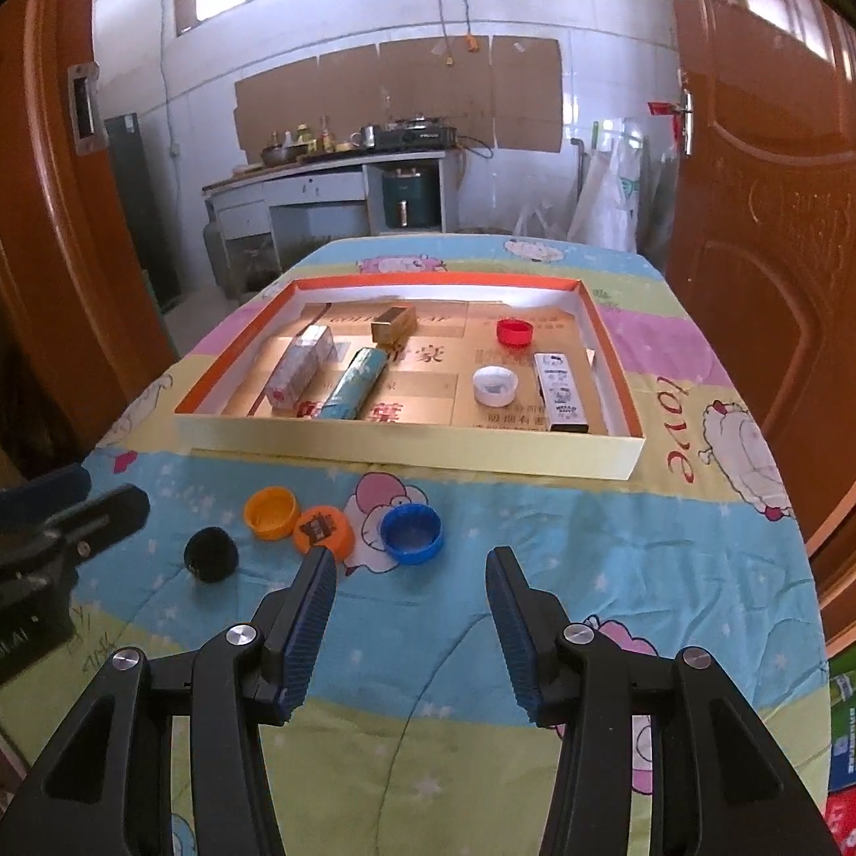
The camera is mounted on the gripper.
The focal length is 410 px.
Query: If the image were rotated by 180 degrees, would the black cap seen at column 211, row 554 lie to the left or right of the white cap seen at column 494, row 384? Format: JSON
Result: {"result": "right"}
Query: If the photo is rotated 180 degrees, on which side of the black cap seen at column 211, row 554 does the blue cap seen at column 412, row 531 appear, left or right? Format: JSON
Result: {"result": "left"}
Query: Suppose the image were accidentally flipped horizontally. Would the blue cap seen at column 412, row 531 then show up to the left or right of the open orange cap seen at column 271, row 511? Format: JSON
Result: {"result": "left"}
